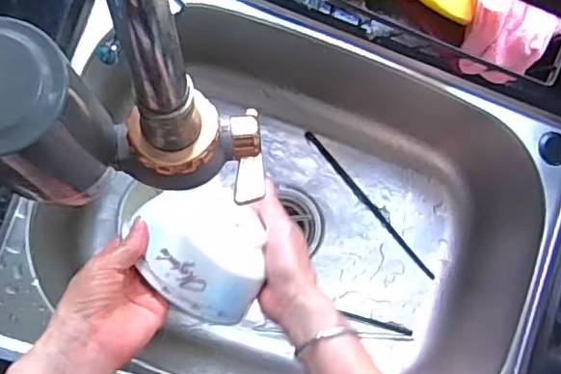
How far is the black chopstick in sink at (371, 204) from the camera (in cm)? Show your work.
Edges: (305, 132), (434, 278)
Real size ≈ 27.2 cm
Apparent size = √((434 - 305)² + (278 - 132)²) = 195 px
Focal length ≈ 570 px
Distance from the camera = focal length · real size / apparent size = 570 · 27.2 / 195 = 79.5 cm
